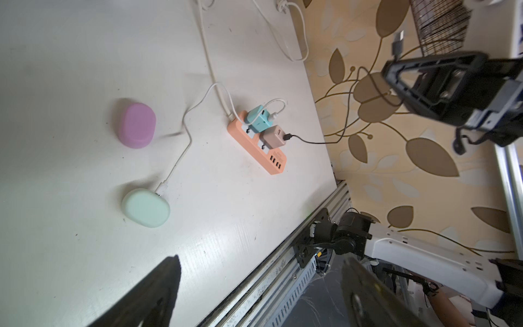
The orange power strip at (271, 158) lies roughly 32.7 cm from the fingertips.
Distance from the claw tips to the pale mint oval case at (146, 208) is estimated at 20.7 cm.
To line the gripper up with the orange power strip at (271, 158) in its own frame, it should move 2.5 cm right and 9.1 cm down.
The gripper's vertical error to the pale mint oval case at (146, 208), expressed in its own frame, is 6.9 cm down.
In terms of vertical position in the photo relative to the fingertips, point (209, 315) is further down.
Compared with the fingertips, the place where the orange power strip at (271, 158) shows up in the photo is higher.
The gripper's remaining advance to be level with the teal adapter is 29.1 cm.
